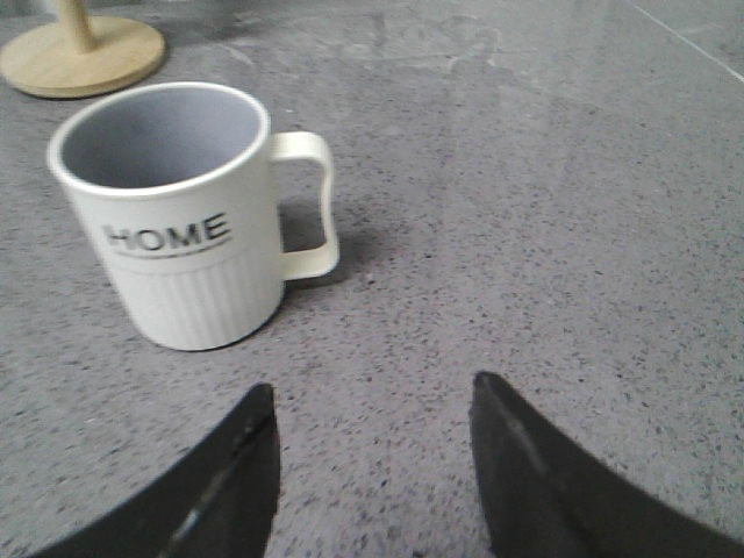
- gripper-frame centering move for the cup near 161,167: 9.7 centimetres to the left, 2.1 centimetres up
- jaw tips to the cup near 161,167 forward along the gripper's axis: 16.5 centimetres
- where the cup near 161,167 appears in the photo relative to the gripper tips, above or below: above
